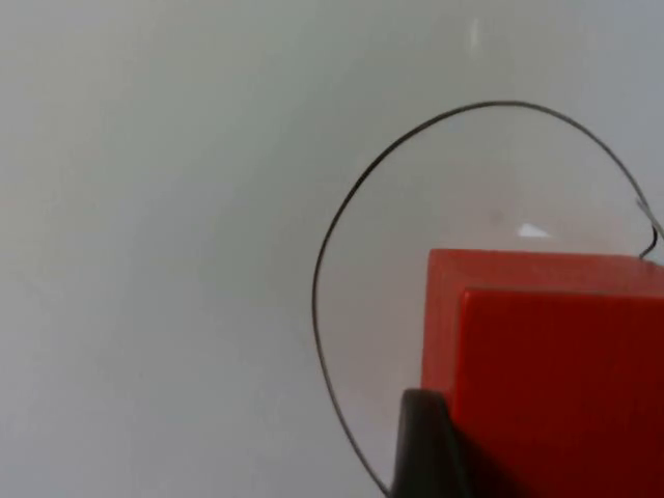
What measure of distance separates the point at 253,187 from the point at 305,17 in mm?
41

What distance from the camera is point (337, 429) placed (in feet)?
0.52

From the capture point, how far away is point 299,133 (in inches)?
5.85

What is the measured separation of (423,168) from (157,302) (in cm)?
7.3

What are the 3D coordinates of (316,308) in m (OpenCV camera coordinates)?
(-0.004, 0.010, 0.153)

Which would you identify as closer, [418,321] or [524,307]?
[524,307]

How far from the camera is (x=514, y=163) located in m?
0.15

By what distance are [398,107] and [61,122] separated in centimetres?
8.0

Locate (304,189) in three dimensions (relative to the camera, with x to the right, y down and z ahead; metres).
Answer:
(-0.006, -0.019, 0.150)

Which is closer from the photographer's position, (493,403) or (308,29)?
(493,403)

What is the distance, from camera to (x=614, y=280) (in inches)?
4.33

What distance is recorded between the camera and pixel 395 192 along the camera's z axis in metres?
0.15

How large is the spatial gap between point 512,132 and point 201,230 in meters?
0.08

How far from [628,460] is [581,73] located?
0.282ft

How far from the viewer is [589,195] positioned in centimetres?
14.6

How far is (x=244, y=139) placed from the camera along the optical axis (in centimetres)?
15.0

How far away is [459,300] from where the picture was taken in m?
0.10

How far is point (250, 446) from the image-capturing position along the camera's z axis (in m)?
0.16

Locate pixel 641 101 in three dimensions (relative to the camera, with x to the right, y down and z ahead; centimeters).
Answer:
(6.9, -3.7, 14.3)

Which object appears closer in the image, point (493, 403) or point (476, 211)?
point (493, 403)

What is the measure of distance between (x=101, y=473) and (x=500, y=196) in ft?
0.40
